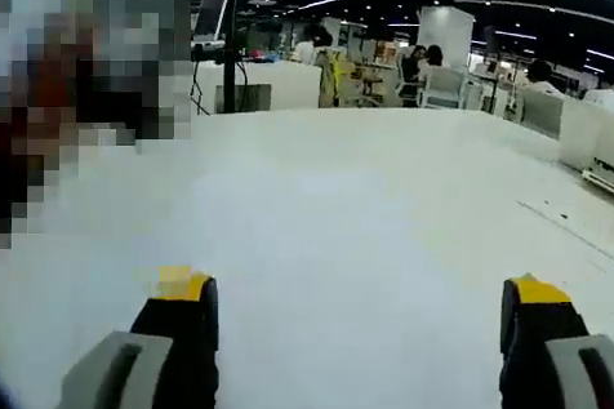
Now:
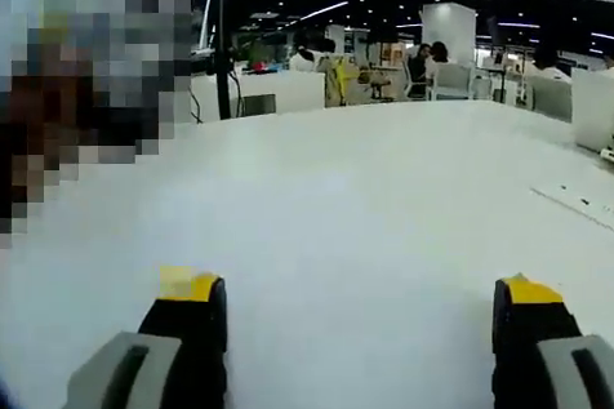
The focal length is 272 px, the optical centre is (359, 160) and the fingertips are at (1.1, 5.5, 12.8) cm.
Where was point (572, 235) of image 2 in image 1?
[551, 245]
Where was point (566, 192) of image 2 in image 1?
[548, 207]
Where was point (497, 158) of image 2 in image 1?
[490, 172]
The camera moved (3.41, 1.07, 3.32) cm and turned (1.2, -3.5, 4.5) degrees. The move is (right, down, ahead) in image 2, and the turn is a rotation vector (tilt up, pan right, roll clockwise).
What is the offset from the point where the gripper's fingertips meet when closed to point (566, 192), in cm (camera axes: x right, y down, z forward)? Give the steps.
Match in image 1: (548, 207)
Lens distortion: too large to triangulate
Depth by eye ≈ 22.7 cm
Right of the camera ≈ 22.2 cm
Down from the camera ≈ 3.5 cm
From the fingertips = (right, down, depth) − fingertips = (22.2, 3.5, 22.7) − (1.1, 5.5, 12.8) = (21.1, -2.0, 9.9) cm
If I closed now, would that point be between the fingertips? no
